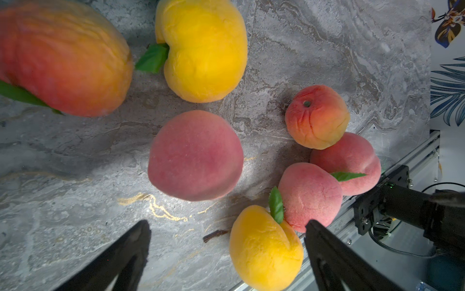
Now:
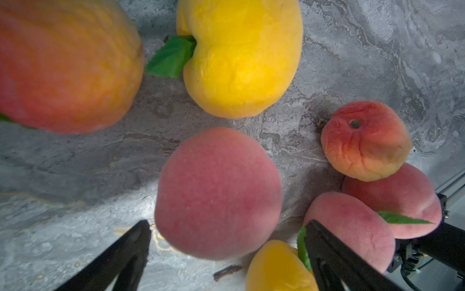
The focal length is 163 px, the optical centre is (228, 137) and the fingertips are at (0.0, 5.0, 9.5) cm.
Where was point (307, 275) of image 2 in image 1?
[274, 224]
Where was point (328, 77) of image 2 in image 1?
[287, 69]
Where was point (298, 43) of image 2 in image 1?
[244, 42]
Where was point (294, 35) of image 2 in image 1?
[238, 38]
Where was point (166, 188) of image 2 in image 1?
[155, 150]
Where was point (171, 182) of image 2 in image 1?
[158, 146]
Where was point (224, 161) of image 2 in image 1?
[194, 129]
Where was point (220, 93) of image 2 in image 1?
[188, 82]
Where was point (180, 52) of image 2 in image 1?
[158, 55]
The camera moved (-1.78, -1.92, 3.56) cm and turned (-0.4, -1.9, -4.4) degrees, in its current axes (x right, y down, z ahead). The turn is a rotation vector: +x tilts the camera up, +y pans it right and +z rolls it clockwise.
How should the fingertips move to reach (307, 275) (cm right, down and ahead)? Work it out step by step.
Match in image 1: (274, 224)
Lens distortion: small
Corrected for the turn = (274, 224) rotated by (0.4, 1.9, 4.4) degrees = (273, 227)
Disparity in y = 227 - 275 = -48 px
Pixels from centre = 227 - 137 = 90 px
Depth = (focal length × move down - pixels from centre × move ahead) / disparity = (163 × (-1.92) - 90 × 3.56) / (-48) = (-312.96 - 320.4) / (-48) = -633.36 / (-48) = 13.2 cm
Right of the camera ≈ 6.4 cm
Down from the camera ≈ 10.5 cm
From the fingertips = (right, down, depth) - fingertips = (6.4, 10.5, 13.2) - (0.0, 5.0, 9.5) = (6.4, 5.5, 3.7) cm
Between the fingers? no
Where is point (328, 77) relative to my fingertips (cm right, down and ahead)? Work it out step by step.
Match in image 1: (287, 69)
Lens distortion: small
Corrected for the turn = (287, 69) rotated by (0.4, 1.9, 4.4) degrees = (299, 72)
Disparity in x = 299 - 328 = -29 px
Pixels from centre = 299 - 228 = 71 px
Depth = (focal length × move right - pixels from centre × move ahead) / disparity = (163 × (-1.78) - 71 × 3.56) / (-29) = (-290.14 - 252.76) / (-29) = -542.9 / (-29) = 18.7 cm
Right of the camera ≈ 11.4 cm
Down from the camera ≈ -6.5 cm
From the fingertips = (right, down, depth) - fingertips = (11.4, -6.5, 18.7) - (0.0, 5.0, 9.5) = (11.4, -11.5, 9.2) cm
Between the fingers? no
